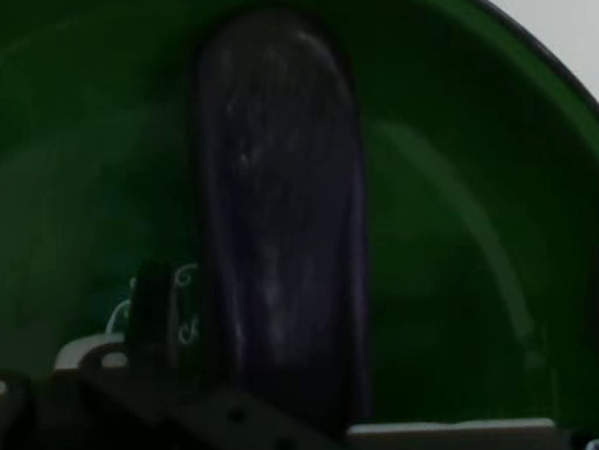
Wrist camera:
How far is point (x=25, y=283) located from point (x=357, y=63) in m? 0.096 m
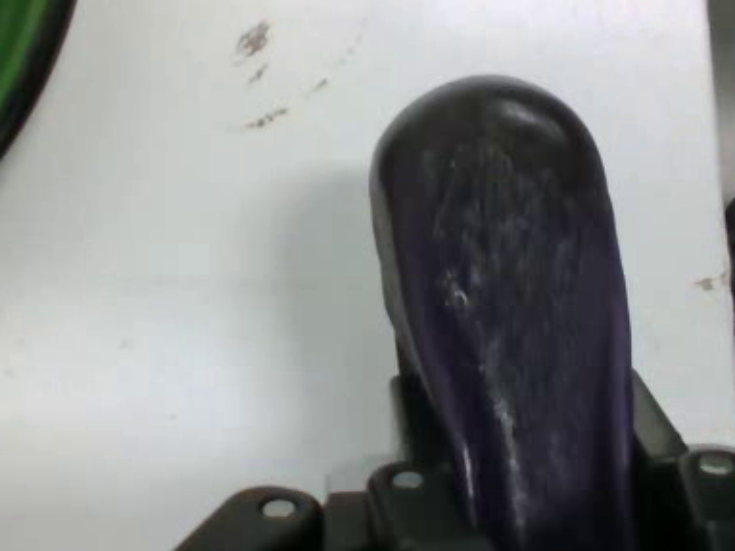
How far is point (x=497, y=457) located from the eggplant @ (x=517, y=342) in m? 0.017 m
